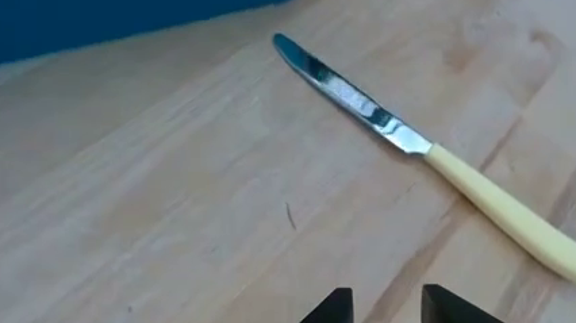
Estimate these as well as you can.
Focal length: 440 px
Would it be wrong to say the gripper is to the right of the pale-handled knife at (x=560, y=253) in the wrist camera image? Yes
Which side of the gripper, right or left, faces toward the pale-handled knife at (x=560, y=253) in the camera image? Right
After rotating the image 180 degrees, would the metal blade at (x=307, y=65) be shown lower than the pale-handled knife at (x=560, y=253)? Yes
